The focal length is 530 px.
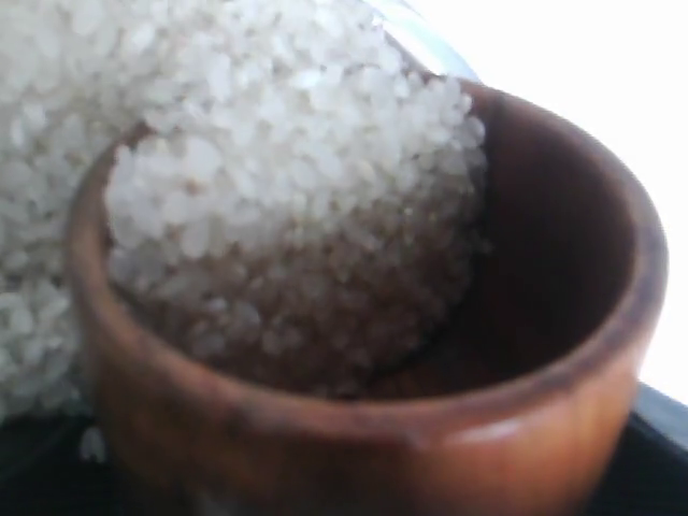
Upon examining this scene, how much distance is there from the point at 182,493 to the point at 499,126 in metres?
0.075

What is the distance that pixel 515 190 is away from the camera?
9.5 centimetres

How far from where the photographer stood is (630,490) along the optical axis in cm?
7.5

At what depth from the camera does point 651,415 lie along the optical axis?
7.4 cm

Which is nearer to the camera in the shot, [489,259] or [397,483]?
[397,483]

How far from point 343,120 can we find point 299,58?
0.013 meters

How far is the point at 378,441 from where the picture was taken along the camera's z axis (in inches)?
1.92

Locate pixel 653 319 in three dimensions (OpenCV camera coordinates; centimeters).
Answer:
(3.5, 0.9, 6.0)

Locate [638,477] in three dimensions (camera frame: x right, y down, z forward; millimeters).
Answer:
(41, 33, 73)

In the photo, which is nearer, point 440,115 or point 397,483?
point 397,483

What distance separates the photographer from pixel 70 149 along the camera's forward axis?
0.271ft

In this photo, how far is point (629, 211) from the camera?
0.072 m

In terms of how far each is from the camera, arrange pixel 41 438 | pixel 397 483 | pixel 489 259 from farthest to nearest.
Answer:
pixel 489 259
pixel 41 438
pixel 397 483

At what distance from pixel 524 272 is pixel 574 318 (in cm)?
1.3

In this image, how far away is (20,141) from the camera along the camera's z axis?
80mm

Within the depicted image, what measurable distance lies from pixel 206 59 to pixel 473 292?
66 millimetres

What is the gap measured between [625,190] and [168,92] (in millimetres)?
69

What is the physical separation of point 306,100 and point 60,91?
0.038m

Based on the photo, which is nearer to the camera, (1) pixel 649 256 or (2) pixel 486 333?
(1) pixel 649 256

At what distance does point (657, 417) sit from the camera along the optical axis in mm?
73

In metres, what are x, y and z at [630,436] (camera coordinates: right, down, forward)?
(0.040, 0.028, 0.074)

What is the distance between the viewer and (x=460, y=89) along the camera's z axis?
0.316 feet

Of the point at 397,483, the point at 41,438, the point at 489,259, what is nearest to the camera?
the point at 397,483
